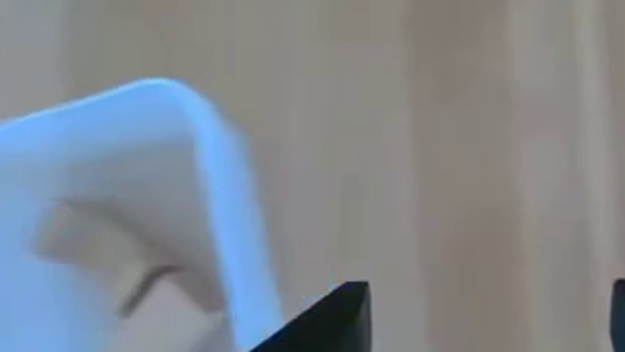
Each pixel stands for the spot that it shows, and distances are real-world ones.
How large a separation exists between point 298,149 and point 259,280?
7.0cm

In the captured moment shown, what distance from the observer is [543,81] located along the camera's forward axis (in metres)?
0.298

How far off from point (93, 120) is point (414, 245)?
160 millimetres

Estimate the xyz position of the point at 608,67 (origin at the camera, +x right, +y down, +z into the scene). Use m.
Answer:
(0.144, -0.054, 0.289)

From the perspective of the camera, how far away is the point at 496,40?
0.307 metres

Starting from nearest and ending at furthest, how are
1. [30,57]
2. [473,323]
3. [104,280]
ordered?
[473,323], [104,280], [30,57]

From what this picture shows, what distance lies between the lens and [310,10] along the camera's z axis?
33.7 cm

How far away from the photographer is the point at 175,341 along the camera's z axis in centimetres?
30.5

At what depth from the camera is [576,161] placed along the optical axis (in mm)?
289

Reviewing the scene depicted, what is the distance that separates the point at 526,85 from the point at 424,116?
5.3 cm

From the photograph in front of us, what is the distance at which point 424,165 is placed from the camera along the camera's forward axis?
31.1 cm

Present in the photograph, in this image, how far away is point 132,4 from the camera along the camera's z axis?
0.368 m

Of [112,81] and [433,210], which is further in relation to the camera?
[112,81]

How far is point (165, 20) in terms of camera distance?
36.1cm

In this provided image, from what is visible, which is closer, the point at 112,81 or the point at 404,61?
the point at 404,61

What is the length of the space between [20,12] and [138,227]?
14.4 centimetres

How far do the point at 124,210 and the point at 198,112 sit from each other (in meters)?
0.086

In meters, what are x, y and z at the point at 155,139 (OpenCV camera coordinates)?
(-0.077, -0.018, 0.340)

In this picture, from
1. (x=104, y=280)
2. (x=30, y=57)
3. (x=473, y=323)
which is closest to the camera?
(x=473, y=323)

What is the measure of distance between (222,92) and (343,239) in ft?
0.333

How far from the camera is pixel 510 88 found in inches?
11.90

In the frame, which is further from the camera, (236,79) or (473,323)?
(236,79)

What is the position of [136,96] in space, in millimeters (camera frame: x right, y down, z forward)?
(-75, -34, 294)
